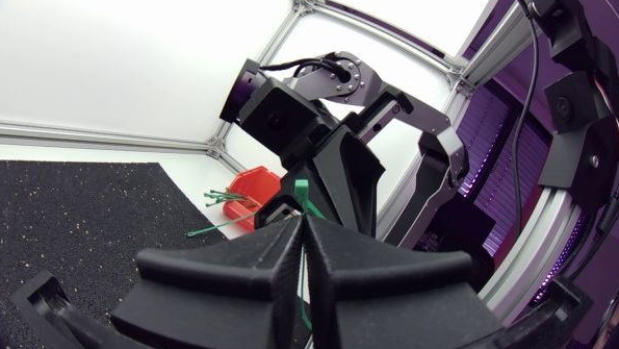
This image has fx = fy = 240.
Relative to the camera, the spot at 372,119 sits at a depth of 16.9 cm.
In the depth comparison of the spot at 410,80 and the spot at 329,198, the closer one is the spot at 329,198.
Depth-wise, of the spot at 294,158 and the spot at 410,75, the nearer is the spot at 294,158.
